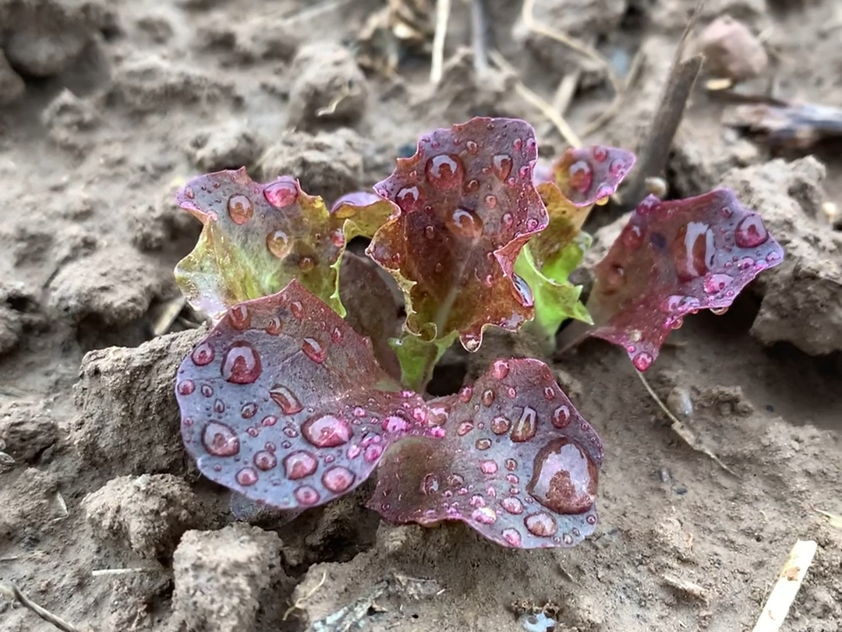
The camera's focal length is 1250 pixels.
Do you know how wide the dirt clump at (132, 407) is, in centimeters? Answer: 1.5 cm
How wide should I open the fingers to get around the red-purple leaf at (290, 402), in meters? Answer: 0.021 m
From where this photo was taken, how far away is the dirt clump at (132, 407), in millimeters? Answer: 135 mm
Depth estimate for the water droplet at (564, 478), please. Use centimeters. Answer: 12.6 cm
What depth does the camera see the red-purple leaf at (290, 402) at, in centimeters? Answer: 12.5 cm
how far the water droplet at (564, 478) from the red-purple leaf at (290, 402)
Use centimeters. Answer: 2.9 cm
